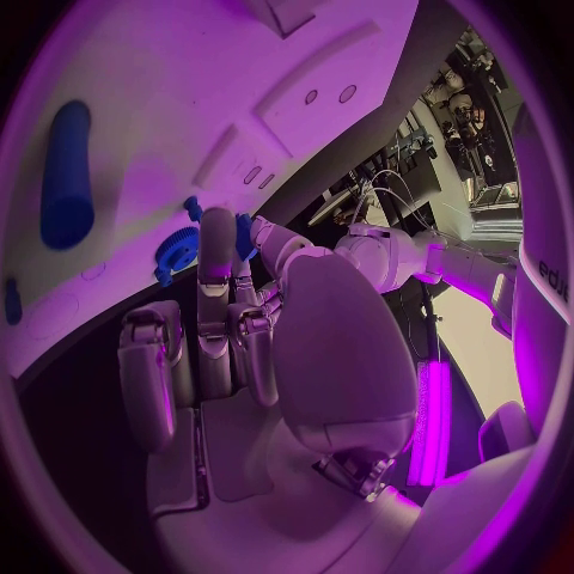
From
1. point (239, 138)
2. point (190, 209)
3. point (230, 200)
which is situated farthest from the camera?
point (230, 200)

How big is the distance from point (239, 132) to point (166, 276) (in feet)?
0.57

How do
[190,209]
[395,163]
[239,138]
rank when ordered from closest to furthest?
[239,138] → [190,209] → [395,163]

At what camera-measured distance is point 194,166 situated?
0.10m

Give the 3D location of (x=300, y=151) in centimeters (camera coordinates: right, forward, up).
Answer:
(2.3, 17.5, 13.6)

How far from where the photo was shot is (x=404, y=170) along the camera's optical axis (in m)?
0.96

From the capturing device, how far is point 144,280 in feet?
0.56

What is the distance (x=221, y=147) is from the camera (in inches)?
3.94

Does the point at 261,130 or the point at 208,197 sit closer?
the point at 261,130

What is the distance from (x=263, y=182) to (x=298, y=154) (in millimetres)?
53

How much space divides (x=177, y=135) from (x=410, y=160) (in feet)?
5.18

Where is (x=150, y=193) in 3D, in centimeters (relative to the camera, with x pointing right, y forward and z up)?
(-9.6, 8.6, 5.4)

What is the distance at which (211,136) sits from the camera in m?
0.09

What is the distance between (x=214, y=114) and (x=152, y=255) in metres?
0.14

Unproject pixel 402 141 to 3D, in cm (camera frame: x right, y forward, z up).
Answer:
(93.5, 85.2, 90.3)

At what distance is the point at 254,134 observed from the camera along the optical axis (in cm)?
11.1

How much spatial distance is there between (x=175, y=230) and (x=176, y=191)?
0.05 meters

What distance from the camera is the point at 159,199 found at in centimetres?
9.8

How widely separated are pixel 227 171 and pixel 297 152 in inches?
3.81

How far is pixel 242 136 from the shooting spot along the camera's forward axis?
10.1cm

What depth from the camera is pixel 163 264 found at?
16.3cm

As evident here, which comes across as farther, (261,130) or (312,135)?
(312,135)

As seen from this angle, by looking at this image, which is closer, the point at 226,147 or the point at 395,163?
the point at 226,147
